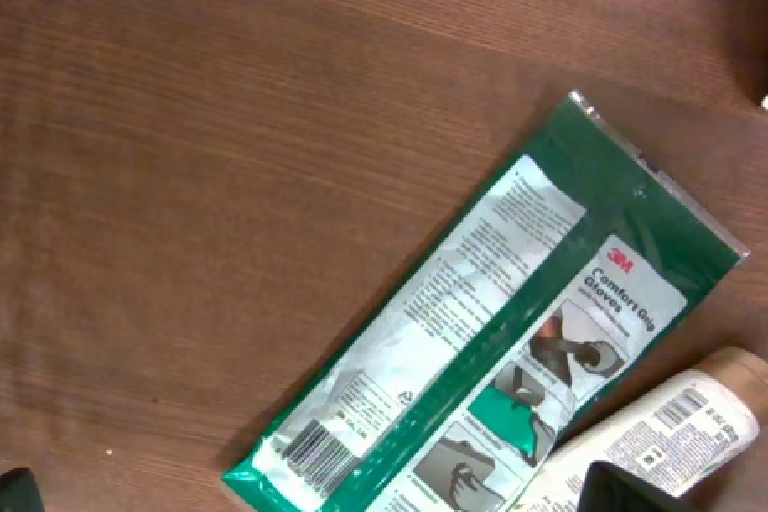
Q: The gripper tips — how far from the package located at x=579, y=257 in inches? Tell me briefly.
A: 11.0 inches away.
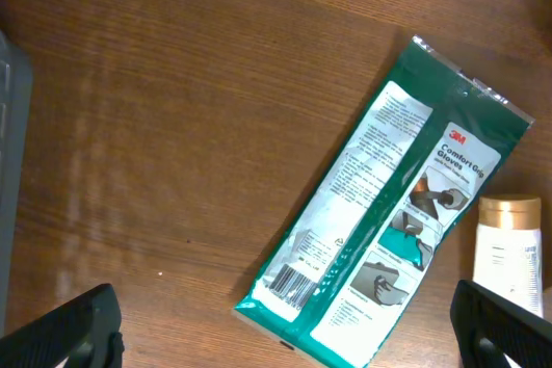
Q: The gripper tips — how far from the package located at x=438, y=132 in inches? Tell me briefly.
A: 11.0 inches away.
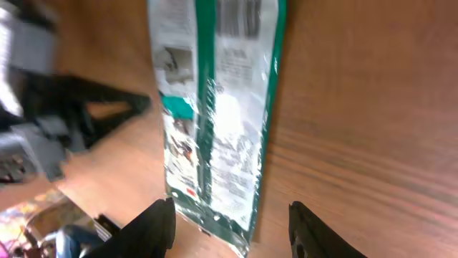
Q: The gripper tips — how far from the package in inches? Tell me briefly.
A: 5.7 inches away.
